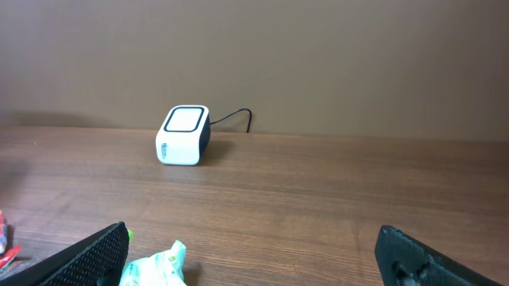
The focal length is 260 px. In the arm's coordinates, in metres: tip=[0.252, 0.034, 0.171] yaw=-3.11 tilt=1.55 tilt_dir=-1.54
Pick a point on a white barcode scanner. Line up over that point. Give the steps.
White barcode scanner: at (183, 137)
Spot straight below the gripper: below the picture
Error right in the picture ≈ -0.136 m
Error up in the picture ≈ 0.376 m
Picture right, in the arm's axes = (cos(yaw), sin(yaw)) = (cos(-3.11), sin(-3.11)) = (-1.000, -0.032)
Picture up, in the arm's axes = (-sin(yaw), cos(yaw)) = (0.032, -1.000)
Move = error right · picture right + error up · picture up = -0.136 · (-1.000, -0.032) + 0.376 · (0.032, -1.000) = (0.148, -0.372) m
New position = tip + move = (0.252, 0.034) + (0.148, -0.372) = (0.400, -0.338) m
Distance to move = √(0.148² + (-0.372)²) = 0.400 m
Lined up to begin with (within 0.02 m)? 0.400 ≥ 0.02, so no
